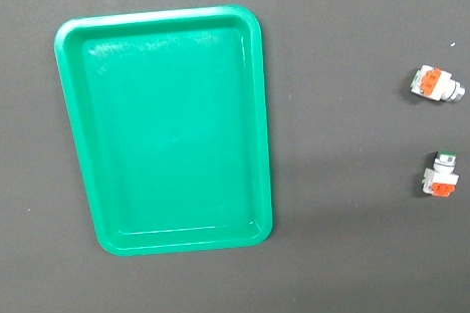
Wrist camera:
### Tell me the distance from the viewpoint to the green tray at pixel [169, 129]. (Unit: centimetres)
About 55.5 centimetres.

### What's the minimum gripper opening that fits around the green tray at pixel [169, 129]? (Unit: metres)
About 0.264 metres.

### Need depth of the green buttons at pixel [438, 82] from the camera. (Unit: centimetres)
About 51.5 centimetres.

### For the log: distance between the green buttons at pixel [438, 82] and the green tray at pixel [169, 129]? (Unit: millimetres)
About 372 millimetres.

